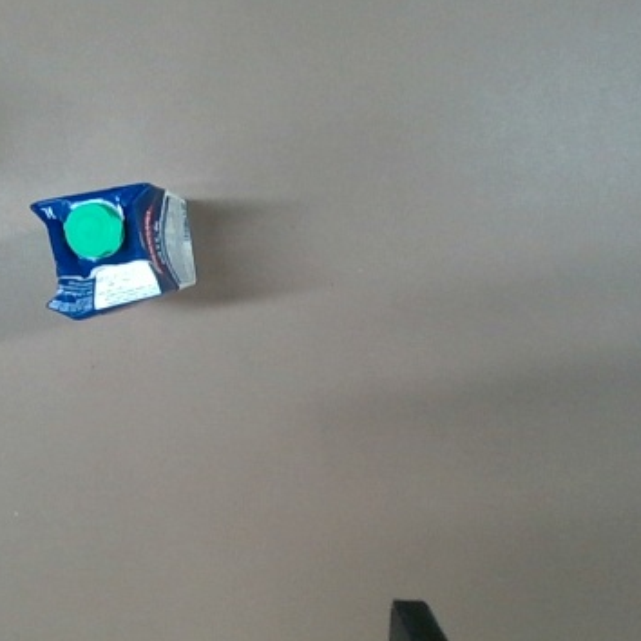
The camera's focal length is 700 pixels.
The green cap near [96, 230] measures 0.035 m across.
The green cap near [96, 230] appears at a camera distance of 0.390 m.
